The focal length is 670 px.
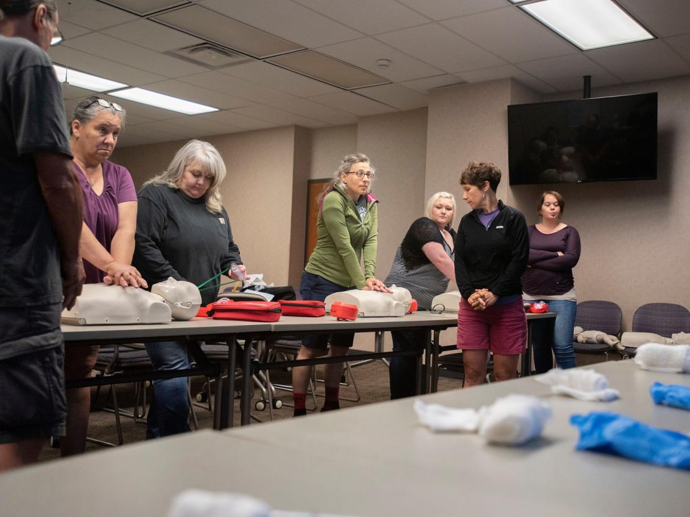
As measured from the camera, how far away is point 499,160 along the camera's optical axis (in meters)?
6.06

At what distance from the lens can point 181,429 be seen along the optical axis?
2.48 metres

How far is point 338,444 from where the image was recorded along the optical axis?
2.53ft

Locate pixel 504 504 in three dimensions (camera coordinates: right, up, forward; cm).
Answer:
(14, -22, 60)

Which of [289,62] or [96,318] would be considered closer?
[96,318]

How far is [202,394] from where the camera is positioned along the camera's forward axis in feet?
15.3

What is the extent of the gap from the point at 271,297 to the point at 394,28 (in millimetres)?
2907

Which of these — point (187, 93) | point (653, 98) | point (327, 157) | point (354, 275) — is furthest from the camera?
point (327, 157)

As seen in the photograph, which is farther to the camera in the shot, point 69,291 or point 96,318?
point 96,318

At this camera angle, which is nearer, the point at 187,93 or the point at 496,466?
the point at 496,466

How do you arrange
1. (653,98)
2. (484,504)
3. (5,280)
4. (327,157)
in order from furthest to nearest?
1. (327,157)
2. (653,98)
3. (5,280)
4. (484,504)

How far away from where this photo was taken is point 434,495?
0.61m

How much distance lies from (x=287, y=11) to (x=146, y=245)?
2.75 metres

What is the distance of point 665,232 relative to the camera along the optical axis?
5.75 metres

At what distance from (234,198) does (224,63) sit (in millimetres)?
3145

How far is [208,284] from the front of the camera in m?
2.81

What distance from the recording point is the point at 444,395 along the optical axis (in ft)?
3.56

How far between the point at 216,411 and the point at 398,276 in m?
1.54

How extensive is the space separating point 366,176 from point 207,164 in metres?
1.05

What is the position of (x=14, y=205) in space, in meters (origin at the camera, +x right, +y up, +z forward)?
(-0.68, 0.11, 1.38)

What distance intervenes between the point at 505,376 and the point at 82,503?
111 inches

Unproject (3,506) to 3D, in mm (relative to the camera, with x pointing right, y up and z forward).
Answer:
(-267, -194, 526)

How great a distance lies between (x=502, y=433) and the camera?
793 mm
